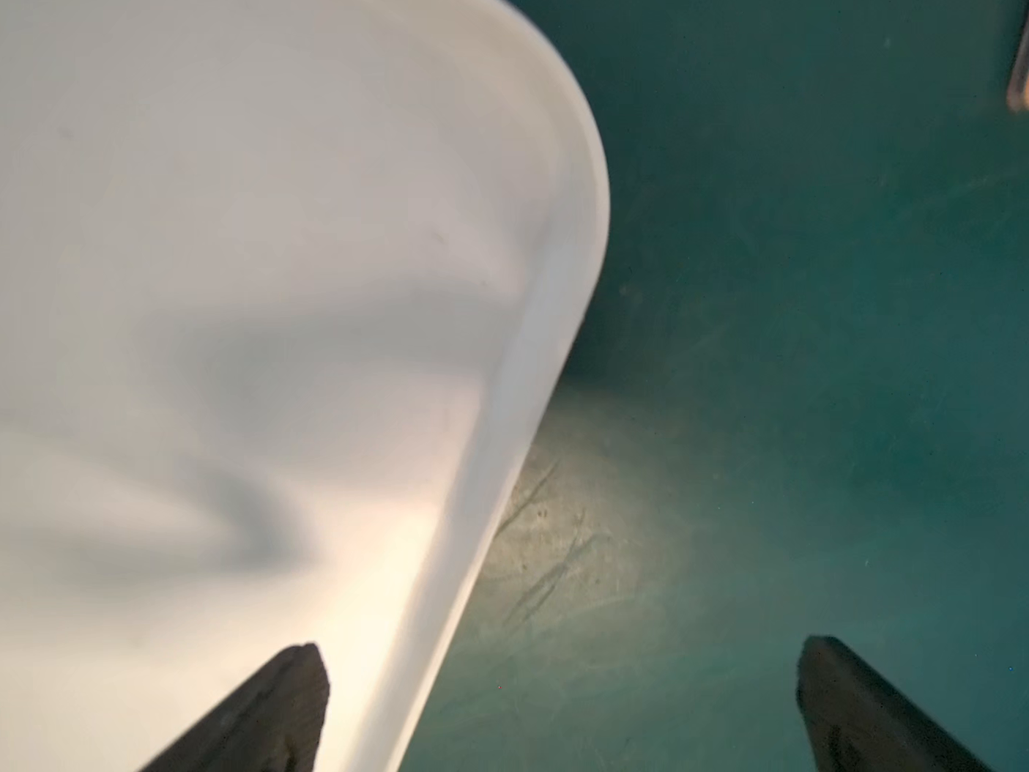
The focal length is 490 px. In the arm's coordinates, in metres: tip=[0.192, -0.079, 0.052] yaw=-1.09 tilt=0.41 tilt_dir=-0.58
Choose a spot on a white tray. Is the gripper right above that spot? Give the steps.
White tray: pixel (172, 197)
Spot straight below the gripper: (508, 517)
Offset right in the image ≈ -0.061 m
Offset up in the image ≈ 0.077 m
Image right, in the arm's axes = (cos(yaw), sin(yaw)) = (cos(-1.09), sin(-1.09)) = (0.462, -0.887)
Image up, in the arm's axes = (-sin(yaw), cos(yaw)) = (0.887, 0.462)
Move = offset right × image right + offset up × image up = -0.061 × (0.462, -0.887) + 0.077 × (0.887, 0.462) = (0.040, 0.090) m
Target = tip + move = (0.192, -0.079) + (0.040, 0.090) = (0.232, 0.011) m
Length of the move = √(0.040² + 0.090²) = 0.098 m
Lined up (within 0.02 m)? 0.098 ≥ 0.02, so no
